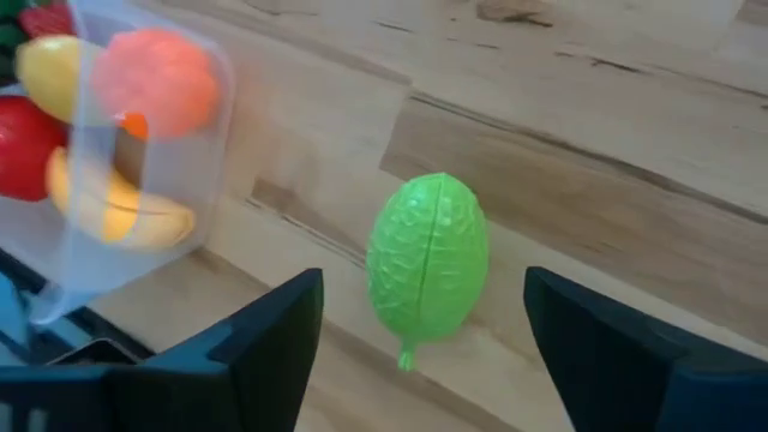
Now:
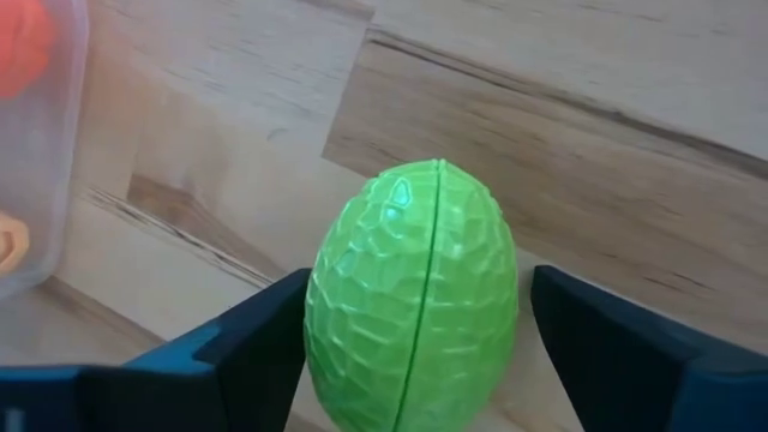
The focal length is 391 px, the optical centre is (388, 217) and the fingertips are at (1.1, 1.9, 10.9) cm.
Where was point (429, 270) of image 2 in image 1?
[432, 231]
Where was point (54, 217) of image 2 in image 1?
[208, 206]
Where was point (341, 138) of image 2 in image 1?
[392, 157]
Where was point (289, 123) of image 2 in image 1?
[358, 147]
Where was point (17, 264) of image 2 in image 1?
[185, 237]
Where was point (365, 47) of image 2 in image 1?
[406, 101]
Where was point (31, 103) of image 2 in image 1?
[201, 136]
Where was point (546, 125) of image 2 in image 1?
[520, 150]
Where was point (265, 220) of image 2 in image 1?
[341, 207]
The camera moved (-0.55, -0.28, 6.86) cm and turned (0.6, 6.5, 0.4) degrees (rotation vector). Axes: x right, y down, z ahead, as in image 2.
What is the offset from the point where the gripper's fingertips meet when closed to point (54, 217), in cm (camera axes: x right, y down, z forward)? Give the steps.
In image 1: (208, 206)
Lens distortion: small
Without the rotation = (208, 206) rotated by (-0.6, -6.5, -0.4) degrees = (151, 211)
Parallax in x = 151 − 54 = 97 px
Pixels from centre = 151 − 388 = -237 px
Depth = (focal length × move right − pixels from centre × move ahead) ÷ parallax = (391 × (-0.55) − (-237) × 6.86) ÷ 97 = (-215.05 − (-1625.82)) ÷ 97 = 1410.77 ÷ 97 = 14.5 cm
Right of the camera = (x − centre x) × depth ÷ focal length = (54 − 388) × 14.5 ÷ 391 = -12.4 cm
Down from the camera = (y − centre y) × depth ÷ focal length = (217 − 217) × 14.5 ÷ 391 = 0.0 cm
From the fingertips = (right, down, depth) − fingertips = (-12.4, 0.0, 14.5) − (1.1, 1.9, 10.9) = (-13.5, -1.9, 3.6) cm
Between the fingers? no
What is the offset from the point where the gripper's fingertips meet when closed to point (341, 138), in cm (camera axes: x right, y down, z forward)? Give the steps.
In image 1: (392, 157)
Lens distortion: small
Without the rotation = (392, 157) rotated by (-0.6, -6.5, -0.4) degrees = (347, 161)
Parallax in y = 161 − 138 = 23 px
Pixels from centre = 161 − 217 = -56 px
Depth = (focal length × move down − pixels from centre × move ahead) ÷ parallax = (391 × (-0.28) − (-56) × 6.86) ÷ 23 = (-109.48 − (-384.16)) ÷ 23 = 274.68 ÷ 23 = 11.9 cm
Right of the camera = (x − centre x) × depth ÷ focal length = (341 − 388) × 11.9 ÷ 391 = -1.4 cm
Down from the camera = (y − centre y) × depth ÷ focal length = (138 − 217) × 11.9 ÷ 391 = -2.4 cm
From the fingertips = (right, down, depth) − fingertips = (-1.4, -2.4, 11.9) − (1.1, 1.9, 10.9) = (-2.5, -4.3, 1.0) cm
Between the fingers? no
